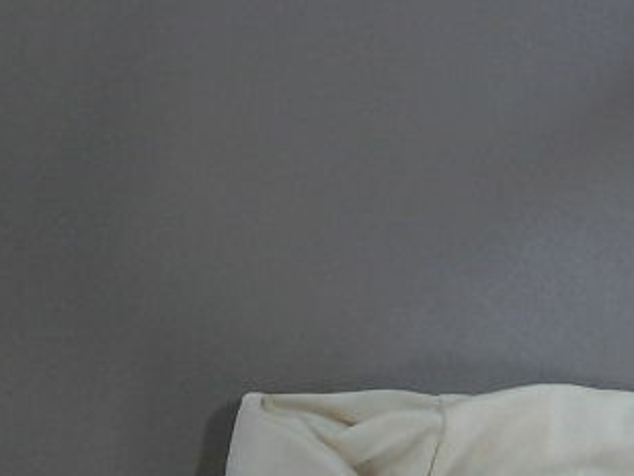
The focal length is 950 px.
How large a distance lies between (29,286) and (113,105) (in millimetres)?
67

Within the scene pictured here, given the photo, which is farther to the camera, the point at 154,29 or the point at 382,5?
the point at 382,5

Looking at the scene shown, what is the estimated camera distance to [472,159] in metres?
0.360

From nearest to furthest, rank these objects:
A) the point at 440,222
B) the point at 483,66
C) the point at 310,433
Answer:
the point at 310,433, the point at 440,222, the point at 483,66

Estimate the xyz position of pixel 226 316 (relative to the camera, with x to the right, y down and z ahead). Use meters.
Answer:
(-0.029, 0.026, 0.314)

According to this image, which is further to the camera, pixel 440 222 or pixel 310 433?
pixel 440 222

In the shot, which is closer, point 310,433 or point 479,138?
point 310,433

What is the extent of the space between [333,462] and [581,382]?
11.0cm

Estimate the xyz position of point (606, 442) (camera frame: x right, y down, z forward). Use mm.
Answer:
(106, 75, 340)

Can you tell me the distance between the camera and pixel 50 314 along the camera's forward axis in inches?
11.73

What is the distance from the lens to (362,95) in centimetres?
35.3

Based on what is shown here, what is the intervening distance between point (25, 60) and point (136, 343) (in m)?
0.098

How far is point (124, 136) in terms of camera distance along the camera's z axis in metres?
0.322

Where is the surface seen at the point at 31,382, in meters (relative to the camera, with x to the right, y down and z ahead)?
(-0.085, 0.044, 0.290)

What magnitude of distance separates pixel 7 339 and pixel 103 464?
47 millimetres

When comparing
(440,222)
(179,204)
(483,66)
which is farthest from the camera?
(483,66)

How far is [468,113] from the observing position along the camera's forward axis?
365 millimetres

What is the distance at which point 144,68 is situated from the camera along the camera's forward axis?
0.331 m

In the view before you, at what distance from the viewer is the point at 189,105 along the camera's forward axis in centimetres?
33.2

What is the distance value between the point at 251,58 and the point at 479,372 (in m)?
0.137

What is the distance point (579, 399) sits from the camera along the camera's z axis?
1.121 ft

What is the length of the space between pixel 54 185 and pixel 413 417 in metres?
0.136

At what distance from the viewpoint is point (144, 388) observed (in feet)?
0.983
